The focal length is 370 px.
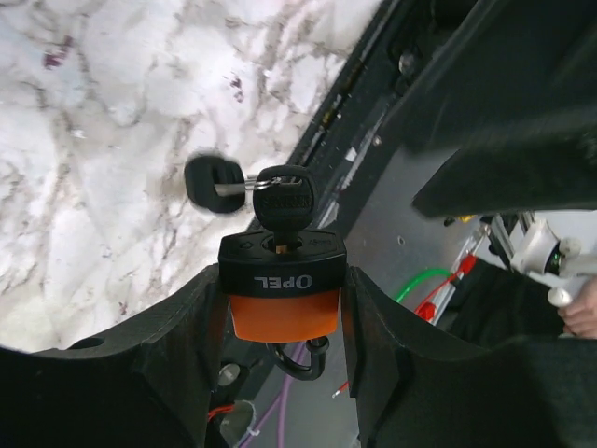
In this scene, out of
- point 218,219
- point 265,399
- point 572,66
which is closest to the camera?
point 572,66

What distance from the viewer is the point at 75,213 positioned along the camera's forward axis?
27.1cm

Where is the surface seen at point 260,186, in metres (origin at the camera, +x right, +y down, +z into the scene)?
(-0.013, -0.014, 0.119)

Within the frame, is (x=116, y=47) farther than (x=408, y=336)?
Yes

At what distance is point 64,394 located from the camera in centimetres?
4.8

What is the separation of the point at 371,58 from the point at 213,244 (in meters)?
0.27

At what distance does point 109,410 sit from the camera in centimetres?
5.7

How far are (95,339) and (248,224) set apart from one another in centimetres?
30.8

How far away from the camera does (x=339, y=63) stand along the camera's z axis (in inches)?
15.14

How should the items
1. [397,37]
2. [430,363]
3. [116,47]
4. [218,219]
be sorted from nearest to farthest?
[430,363], [116,47], [218,219], [397,37]

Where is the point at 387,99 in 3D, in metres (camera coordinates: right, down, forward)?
(0.107, -0.161, 0.455)

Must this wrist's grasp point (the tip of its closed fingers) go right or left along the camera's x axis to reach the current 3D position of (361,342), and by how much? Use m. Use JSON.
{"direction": "right", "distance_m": 0.022}

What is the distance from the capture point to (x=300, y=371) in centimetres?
17.3

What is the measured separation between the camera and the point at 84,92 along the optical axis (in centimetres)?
24.8

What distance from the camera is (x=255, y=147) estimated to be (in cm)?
35.4

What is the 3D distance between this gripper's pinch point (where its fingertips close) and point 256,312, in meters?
0.03

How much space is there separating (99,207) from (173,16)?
0.15m

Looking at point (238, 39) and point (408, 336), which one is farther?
point (238, 39)

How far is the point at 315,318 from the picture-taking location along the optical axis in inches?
5.12

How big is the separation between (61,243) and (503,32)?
0.30m

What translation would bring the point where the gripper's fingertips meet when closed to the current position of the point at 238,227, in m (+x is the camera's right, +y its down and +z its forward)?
(-0.058, -0.020, 0.225)

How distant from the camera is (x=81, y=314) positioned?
301 millimetres

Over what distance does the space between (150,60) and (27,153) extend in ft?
0.35

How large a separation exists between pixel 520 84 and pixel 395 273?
22.09 inches

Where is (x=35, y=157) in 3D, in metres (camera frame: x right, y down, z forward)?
(-0.178, -0.048, 0.243)

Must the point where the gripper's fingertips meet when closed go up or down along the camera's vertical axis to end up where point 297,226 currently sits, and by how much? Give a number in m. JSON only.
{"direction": "up", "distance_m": 0.020}
